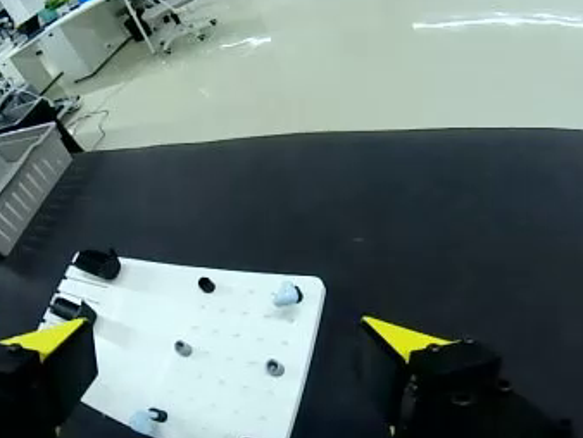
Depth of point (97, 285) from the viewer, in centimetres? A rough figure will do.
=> Roughly 35 cm.
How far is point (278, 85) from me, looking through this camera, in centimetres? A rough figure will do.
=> Close to 193 cm.
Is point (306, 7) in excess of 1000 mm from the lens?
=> Yes
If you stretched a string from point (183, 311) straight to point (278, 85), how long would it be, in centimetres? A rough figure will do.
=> Estimated: 182 cm.
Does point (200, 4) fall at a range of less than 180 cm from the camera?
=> No
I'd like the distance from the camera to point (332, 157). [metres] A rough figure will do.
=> Somewhere near 0.38 m.
